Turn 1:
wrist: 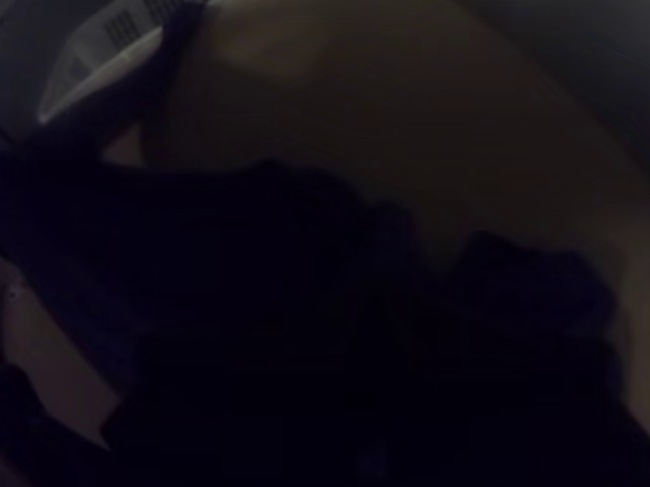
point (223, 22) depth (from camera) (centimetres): 38
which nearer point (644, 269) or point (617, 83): point (644, 269)
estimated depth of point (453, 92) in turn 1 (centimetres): 27
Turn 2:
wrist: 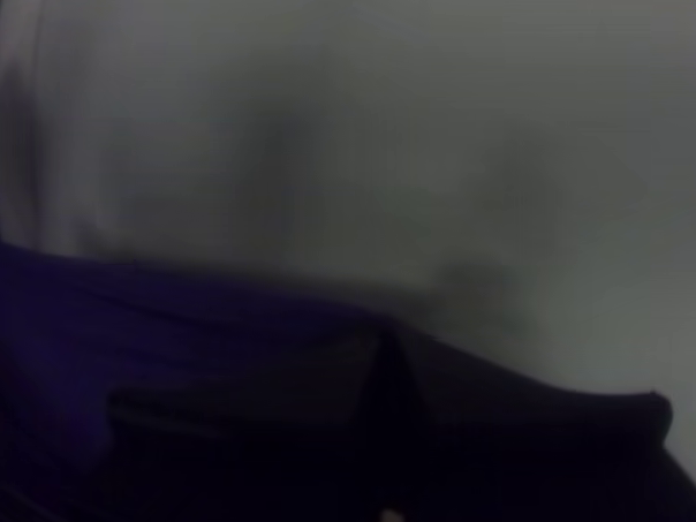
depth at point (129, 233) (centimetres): 71
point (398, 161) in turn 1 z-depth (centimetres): 25
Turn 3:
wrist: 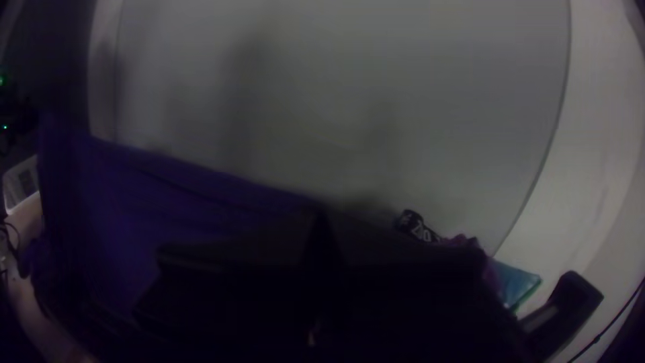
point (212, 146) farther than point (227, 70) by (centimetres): 10
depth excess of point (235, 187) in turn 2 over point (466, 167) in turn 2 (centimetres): 13
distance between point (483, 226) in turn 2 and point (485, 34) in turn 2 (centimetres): 23
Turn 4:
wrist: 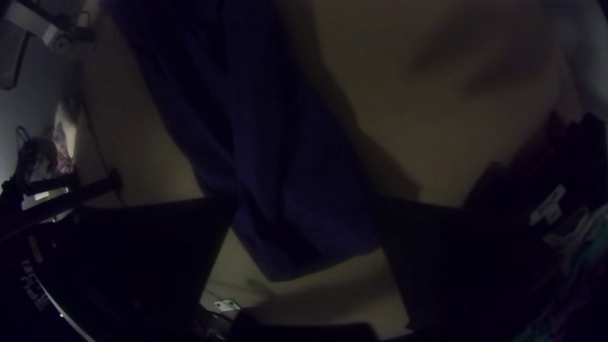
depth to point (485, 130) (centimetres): 17
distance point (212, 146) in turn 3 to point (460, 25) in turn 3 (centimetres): 84
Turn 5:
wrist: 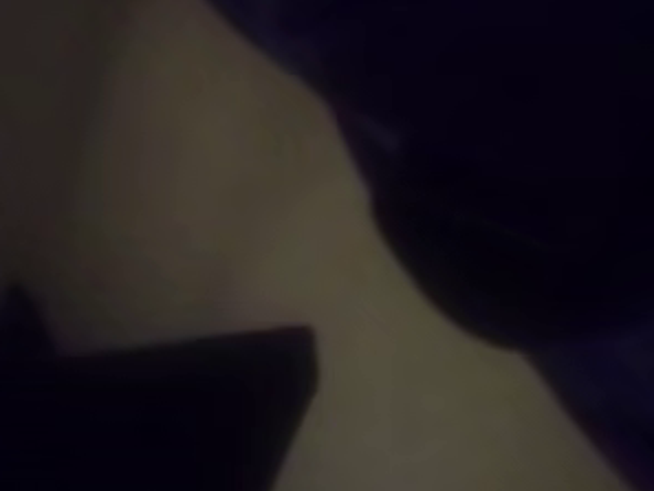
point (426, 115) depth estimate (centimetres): 17
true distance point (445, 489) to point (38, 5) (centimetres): 26
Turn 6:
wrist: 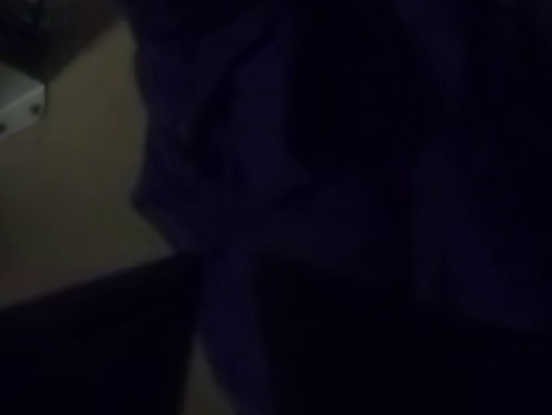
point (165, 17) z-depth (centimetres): 23
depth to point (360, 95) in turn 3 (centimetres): 57
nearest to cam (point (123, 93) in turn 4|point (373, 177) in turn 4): point (373, 177) in turn 4
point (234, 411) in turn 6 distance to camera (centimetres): 23
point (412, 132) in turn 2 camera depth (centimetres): 46
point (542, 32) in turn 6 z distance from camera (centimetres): 18
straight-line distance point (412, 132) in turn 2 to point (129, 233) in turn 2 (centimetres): 59
